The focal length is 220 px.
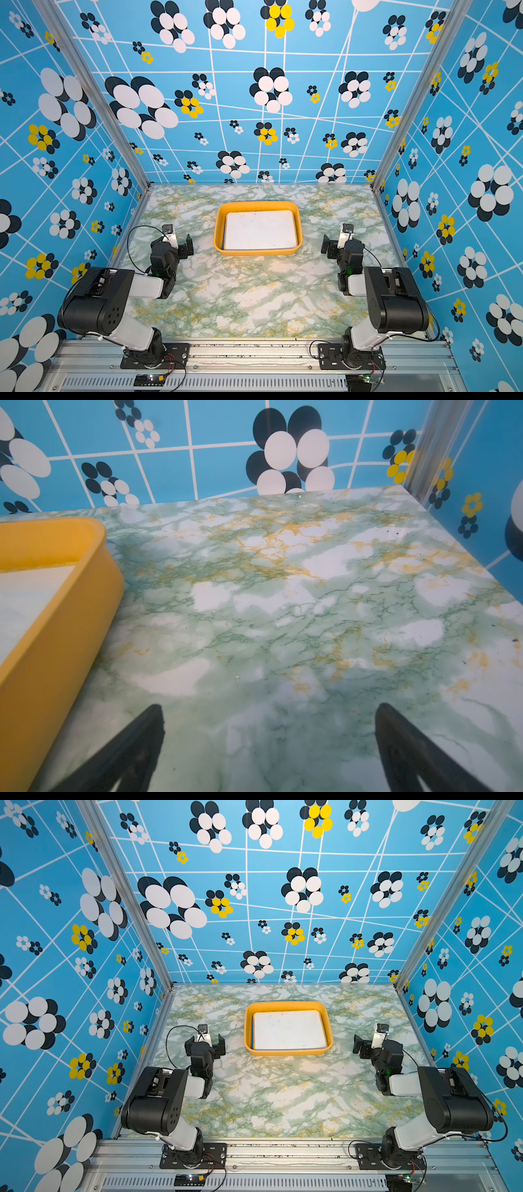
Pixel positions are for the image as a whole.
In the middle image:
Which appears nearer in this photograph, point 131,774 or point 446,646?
point 131,774

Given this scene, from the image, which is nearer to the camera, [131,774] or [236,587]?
[131,774]

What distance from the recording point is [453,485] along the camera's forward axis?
1.154ft

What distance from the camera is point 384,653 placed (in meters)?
0.182

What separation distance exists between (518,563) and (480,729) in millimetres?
237

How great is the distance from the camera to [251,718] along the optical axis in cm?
15.7

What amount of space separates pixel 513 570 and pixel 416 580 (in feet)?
0.506

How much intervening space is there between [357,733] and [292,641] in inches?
2.96

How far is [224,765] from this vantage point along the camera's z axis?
141mm

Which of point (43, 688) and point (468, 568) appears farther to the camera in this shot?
point (468, 568)

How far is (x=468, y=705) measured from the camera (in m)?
0.155

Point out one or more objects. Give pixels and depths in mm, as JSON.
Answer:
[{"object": "box wall", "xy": [38, 644], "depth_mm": 127}]

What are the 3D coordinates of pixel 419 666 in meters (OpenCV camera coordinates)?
(0.124, 0.052, 0.174)

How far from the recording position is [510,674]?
167mm

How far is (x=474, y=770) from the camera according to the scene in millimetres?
133

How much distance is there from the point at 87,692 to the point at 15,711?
6.0 centimetres

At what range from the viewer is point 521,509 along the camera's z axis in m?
0.259

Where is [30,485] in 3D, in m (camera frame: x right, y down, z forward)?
(-0.404, -0.181, 0.381)
